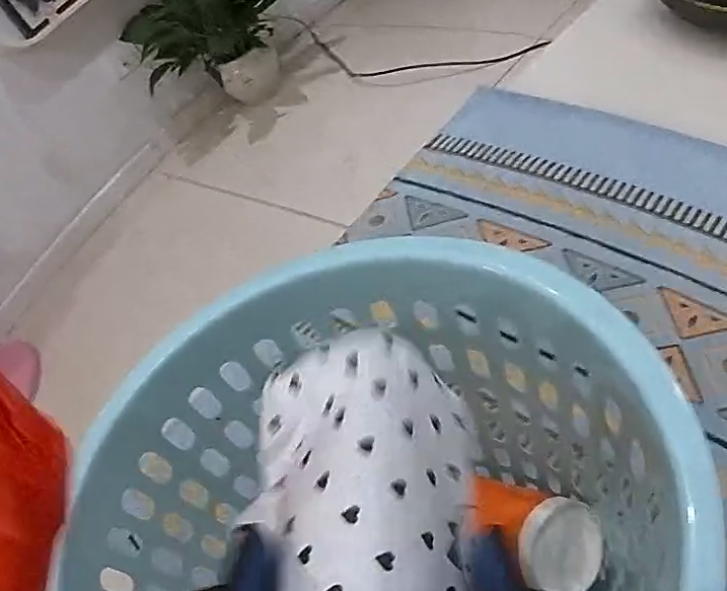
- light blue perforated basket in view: Yes.
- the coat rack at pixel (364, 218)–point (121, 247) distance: Coat rack not found.
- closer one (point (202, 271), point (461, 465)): Point (461, 465).
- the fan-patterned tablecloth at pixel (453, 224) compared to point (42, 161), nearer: No fan-patterned tablecloth in this image.
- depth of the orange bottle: 27 cm.
